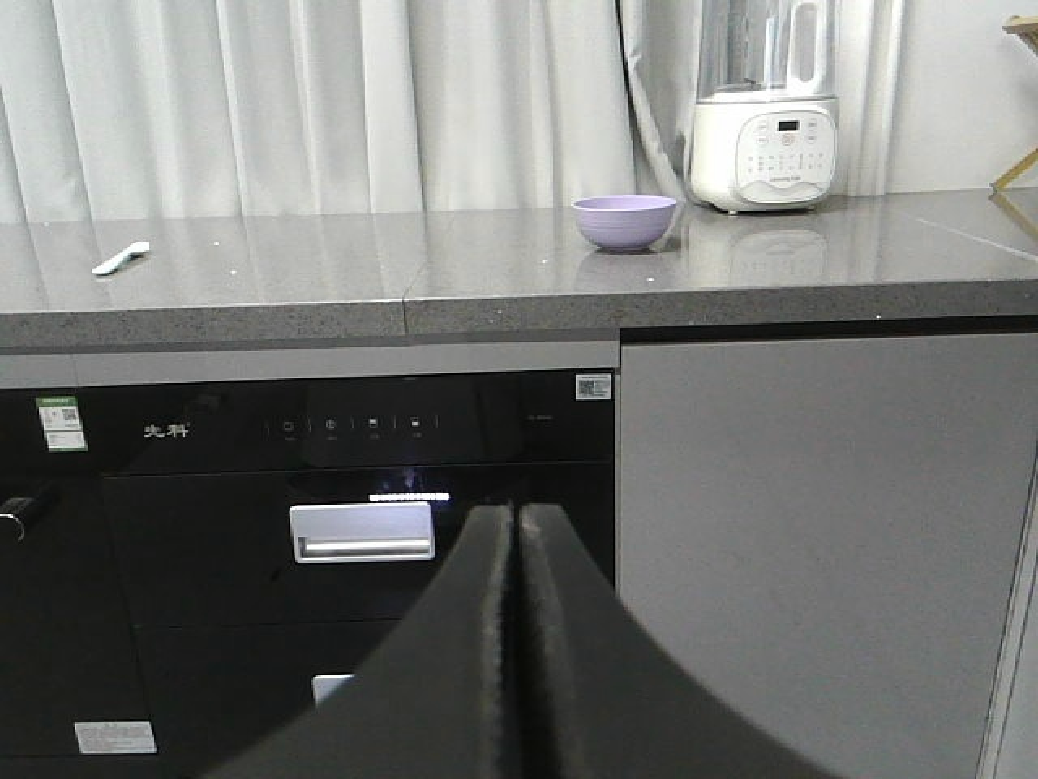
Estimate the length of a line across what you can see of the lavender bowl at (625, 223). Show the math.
Physical span ≈ 11.2 cm
Edge pixels: (578, 223), (669, 223)
Span in the image = 669 - 578 = 91 px
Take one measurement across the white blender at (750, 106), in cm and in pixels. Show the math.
Physical span ≈ 20.4 cm
Edge pixels: (696, 106), (836, 106)
Span in the image = 836 - 696 = 140 px
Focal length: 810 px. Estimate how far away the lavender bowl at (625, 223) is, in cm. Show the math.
Distance = focal length × physical span / span in the image = 810 × 11.2 / 91 = 99.7 cm
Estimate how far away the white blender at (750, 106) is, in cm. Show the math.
Distance = focal length × physical span / span in the image = 810 × 20.4 / 140 = 118.0 cm
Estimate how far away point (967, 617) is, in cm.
98.2
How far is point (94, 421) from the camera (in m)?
0.91
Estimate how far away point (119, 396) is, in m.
0.90
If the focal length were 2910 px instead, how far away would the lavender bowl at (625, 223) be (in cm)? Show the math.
Distance = focal length × physical span / span in the image = 2910 × 11.2 / 91 = 358.2 cm
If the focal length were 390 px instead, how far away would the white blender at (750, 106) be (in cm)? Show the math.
Distance = focal length × physical span / span in the image = 390 × 20.4 / 140 = 56.8 cm
